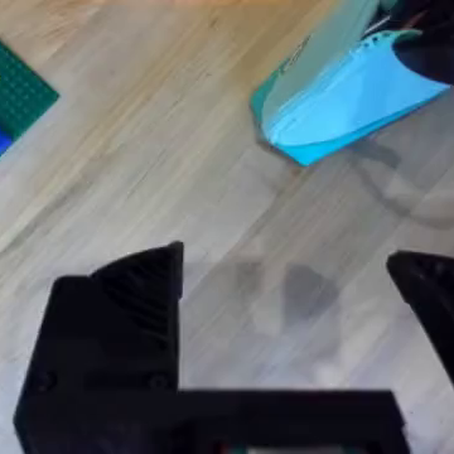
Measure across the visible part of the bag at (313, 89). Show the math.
True size ≈ 12.4 cm
Opposite edges: (257, 121), (418, 32)
Size in pixels = √((418 - 257)² + (121 - 32)²) = 184 px
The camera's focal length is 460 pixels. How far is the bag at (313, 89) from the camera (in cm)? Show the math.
Distance = focal length × true size / size in pixels = 460 × 12.4 / 184 = 31.0 cm
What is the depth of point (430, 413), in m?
0.36
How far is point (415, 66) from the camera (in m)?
0.28
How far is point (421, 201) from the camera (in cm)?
39.1
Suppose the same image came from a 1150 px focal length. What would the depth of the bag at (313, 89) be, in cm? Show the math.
Distance = focal length × true size / size in pixels = 1150 × 12.4 / 184 = 77.5 cm
